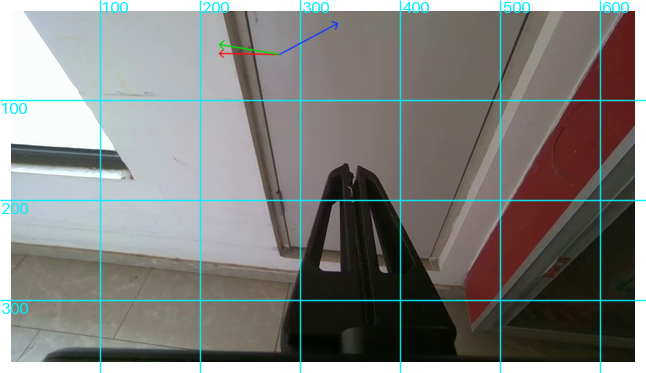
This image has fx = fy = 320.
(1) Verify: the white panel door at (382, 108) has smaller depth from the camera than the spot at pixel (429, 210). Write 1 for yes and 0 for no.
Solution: 1
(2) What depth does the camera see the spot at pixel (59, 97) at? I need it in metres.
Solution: 0.853
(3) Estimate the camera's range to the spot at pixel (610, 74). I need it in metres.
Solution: 0.513
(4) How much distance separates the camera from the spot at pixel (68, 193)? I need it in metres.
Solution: 1.044
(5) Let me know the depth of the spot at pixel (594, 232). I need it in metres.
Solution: 0.596
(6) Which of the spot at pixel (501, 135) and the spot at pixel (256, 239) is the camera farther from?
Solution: spot at pixel (256, 239)
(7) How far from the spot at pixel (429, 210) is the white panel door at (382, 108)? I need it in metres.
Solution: 0.378
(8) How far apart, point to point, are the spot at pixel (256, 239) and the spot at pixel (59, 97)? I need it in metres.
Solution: 0.682
